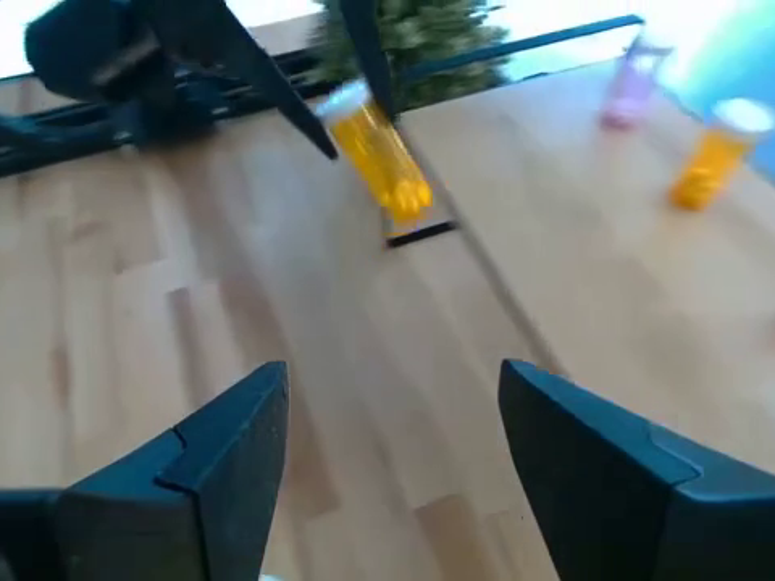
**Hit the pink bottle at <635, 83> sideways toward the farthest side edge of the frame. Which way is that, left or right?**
left

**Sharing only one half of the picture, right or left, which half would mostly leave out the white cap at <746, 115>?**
left

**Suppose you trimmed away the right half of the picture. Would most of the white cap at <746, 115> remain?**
no

